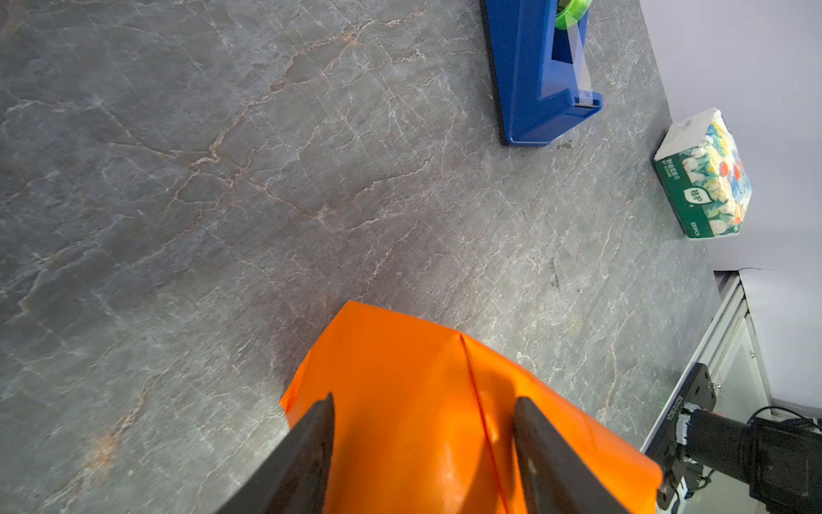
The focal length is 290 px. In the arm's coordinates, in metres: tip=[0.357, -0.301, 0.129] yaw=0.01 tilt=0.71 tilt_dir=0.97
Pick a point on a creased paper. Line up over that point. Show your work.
Creased paper: at (400, 364)
Going straight down, the gripper lands at: (413, 420)
Gap right in the picture ≈ -0.004 m
Gap up in the picture ≈ 0.016 m
Picture right, in the arm's axes = (cos(yaw), sin(yaw)) = (cos(0.01), sin(0.01)) = (1.000, 0.010)
Picture up, in the arm's axes = (-sin(yaw), cos(yaw)) = (-0.010, 1.000)
Move = gap right × picture right + gap up × picture up = -0.004 × (1.000, 0.010) + 0.016 × (-0.010, 1.000) = (-0.004, 0.016) m
Target = tip + move = (0.357, -0.301) + (-0.004, 0.016) = (0.353, -0.285) m
Distance to move = √((-0.004)² + 0.016²) = 0.016 m
Lined up before moving (within 0.02 m)? 0.016 < 0.02, so yes
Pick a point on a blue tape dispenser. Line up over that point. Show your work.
Blue tape dispenser: at (538, 75)
Going straight down, the gripper lands at: (413, 420)
Gap right in the picture ≈ 0.145 m
Gap up in the picture ≈ 0.198 m
Picture right, in the arm's axes = (cos(yaw), sin(yaw)) = (cos(0.01), sin(0.01)) = (1.000, 0.010)
Picture up, in the arm's axes = (-sin(yaw), cos(yaw)) = (-0.010, 1.000)
Move = gap right × picture right + gap up × picture up = 0.145 × (1.000, 0.010) + 0.198 × (-0.010, 1.000) = (0.143, 0.199) m
Target = tip + move = (0.357, -0.301) + (0.143, 0.199) = (0.500, -0.102) m
Distance to move = √(0.143² + 0.199²) = 0.245 m
Lined up before moving (within 0.02 m)? 0.245 ≥ 0.02, so no
